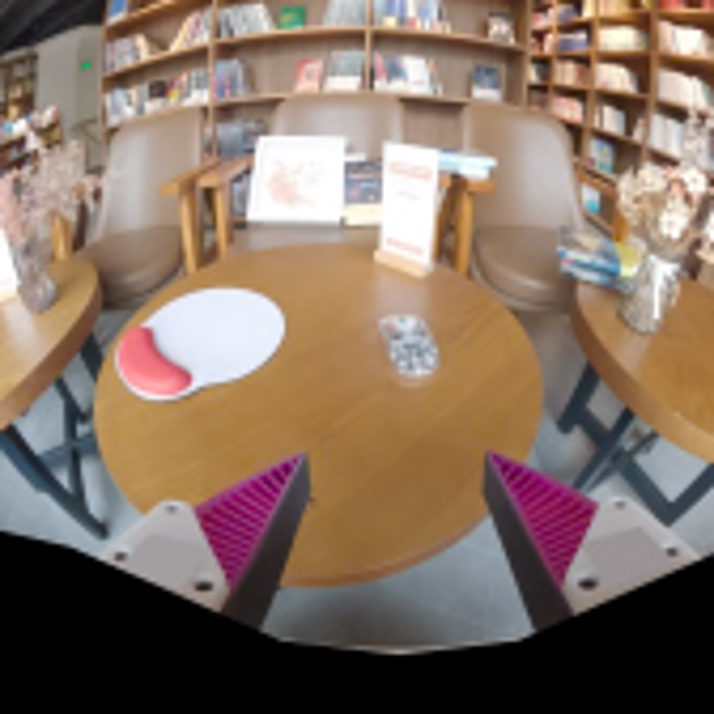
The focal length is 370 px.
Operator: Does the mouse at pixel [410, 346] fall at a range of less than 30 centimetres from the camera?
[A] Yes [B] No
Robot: B
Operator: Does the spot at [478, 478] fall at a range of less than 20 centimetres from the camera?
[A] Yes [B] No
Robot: B
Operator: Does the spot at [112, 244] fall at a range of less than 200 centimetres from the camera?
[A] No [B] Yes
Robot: B
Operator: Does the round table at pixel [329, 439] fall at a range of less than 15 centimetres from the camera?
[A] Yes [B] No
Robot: B
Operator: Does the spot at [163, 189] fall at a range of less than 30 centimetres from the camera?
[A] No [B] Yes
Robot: A
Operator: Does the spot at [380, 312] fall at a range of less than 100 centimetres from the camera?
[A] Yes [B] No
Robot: A
